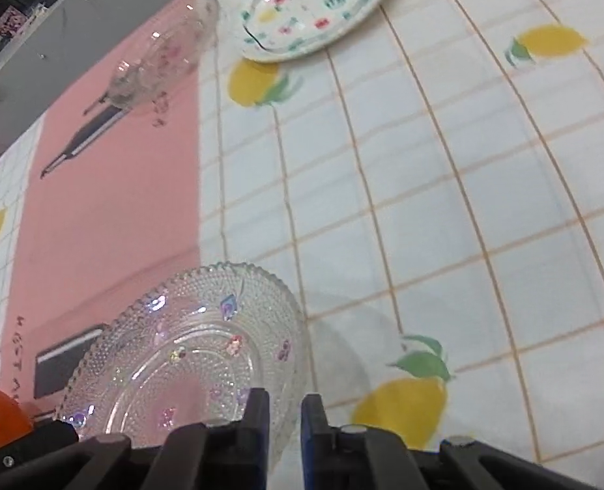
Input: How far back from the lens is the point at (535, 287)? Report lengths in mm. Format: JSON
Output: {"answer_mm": 198}
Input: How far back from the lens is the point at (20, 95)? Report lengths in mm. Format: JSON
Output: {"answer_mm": 1644}
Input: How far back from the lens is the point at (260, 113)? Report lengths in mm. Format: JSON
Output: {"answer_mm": 343}
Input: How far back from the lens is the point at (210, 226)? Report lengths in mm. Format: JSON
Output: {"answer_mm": 325}
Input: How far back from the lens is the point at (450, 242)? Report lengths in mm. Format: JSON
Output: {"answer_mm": 229}
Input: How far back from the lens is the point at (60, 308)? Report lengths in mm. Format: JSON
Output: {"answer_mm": 394}
